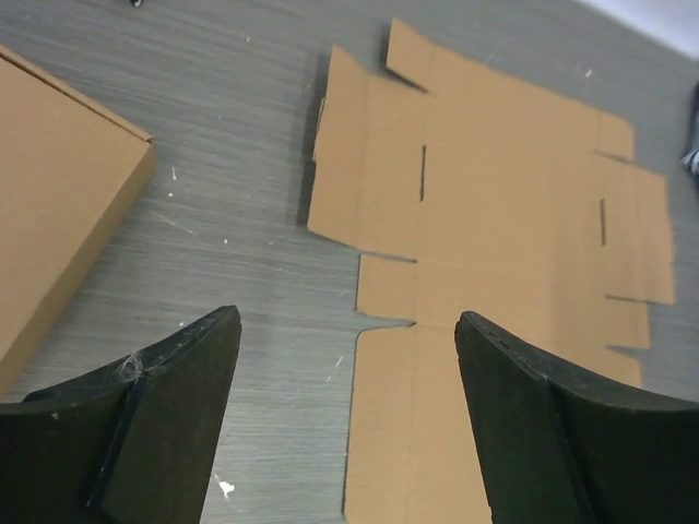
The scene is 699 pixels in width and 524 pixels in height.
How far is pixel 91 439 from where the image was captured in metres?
0.065

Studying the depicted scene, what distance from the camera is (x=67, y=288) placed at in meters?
0.275

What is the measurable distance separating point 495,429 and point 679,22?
30.53 inches

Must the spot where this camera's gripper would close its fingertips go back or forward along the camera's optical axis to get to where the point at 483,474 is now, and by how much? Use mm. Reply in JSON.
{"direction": "back", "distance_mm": 30}

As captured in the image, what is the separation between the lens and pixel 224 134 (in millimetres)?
360

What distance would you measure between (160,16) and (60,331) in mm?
265

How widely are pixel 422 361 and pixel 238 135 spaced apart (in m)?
0.259

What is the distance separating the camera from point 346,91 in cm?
40.4

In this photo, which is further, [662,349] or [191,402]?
[662,349]

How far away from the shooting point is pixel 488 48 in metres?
0.491

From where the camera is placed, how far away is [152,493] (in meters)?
0.086

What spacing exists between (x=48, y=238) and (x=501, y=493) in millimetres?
269

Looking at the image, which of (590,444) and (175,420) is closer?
(590,444)

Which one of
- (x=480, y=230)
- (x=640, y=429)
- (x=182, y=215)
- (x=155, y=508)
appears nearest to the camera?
(x=640, y=429)

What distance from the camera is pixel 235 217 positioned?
353 mm

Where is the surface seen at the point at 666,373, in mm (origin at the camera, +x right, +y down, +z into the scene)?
(386, 134, 515)

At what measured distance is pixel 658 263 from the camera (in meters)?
0.541

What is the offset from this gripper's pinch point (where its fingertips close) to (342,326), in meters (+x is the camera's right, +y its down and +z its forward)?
(-0.004, 0.038, 0.222)

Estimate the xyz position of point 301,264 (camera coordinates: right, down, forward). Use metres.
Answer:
(-0.041, 0.001, 0.367)

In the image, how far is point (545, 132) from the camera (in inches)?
19.75

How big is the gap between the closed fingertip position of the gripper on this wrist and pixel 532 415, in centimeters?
7.5

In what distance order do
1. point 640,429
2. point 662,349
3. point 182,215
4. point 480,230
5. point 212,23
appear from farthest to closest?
point 662,349 → point 480,230 → point 212,23 → point 182,215 → point 640,429

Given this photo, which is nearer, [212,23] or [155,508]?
[155,508]

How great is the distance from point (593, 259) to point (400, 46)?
327 mm

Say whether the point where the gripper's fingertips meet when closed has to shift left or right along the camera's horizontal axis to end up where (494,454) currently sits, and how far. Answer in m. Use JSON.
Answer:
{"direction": "right", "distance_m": 0.039}

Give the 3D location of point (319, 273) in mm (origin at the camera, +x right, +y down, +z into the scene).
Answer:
(-26, 8, 372)

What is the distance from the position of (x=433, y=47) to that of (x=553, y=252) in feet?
0.857
